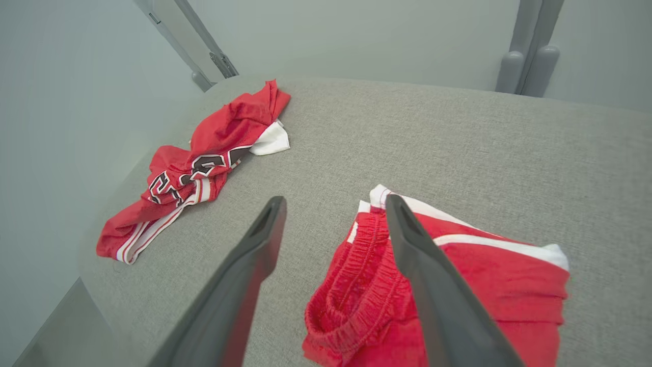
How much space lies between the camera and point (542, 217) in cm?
20.5

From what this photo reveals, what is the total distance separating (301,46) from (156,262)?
675 millimetres

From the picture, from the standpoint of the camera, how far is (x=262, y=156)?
353 millimetres

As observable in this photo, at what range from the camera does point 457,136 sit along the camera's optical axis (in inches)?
10.88

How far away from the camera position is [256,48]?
2.746ft

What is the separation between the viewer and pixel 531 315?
0.468 ft

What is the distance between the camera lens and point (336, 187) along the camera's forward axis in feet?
0.935

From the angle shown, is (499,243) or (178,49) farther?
(178,49)

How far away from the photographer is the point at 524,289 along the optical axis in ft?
0.478

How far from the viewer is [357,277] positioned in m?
0.190

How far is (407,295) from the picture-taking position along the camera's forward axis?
0.559ft

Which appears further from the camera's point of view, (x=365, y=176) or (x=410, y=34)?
(x=410, y=34)

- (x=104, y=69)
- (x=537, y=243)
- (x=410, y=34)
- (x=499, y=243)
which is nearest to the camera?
(x=499, y=243)

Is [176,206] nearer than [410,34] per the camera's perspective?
Yes

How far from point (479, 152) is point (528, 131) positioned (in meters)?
0.058

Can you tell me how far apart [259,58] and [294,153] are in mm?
698

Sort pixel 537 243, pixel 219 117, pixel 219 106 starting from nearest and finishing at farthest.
pixel 537 243
pixel 219 117
pixel 219 106

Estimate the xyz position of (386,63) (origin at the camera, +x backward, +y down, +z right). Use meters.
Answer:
(-0.654, -0.311, 0.159)

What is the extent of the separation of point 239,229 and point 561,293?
0.289 metres

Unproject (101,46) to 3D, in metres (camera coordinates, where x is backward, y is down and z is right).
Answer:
(-0.677, -0.385, -0.639)

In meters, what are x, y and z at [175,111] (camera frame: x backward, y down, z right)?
(-0.900, -0.258, -0.548)

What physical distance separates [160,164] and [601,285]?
19.18 inches

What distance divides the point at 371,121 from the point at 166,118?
0.849m
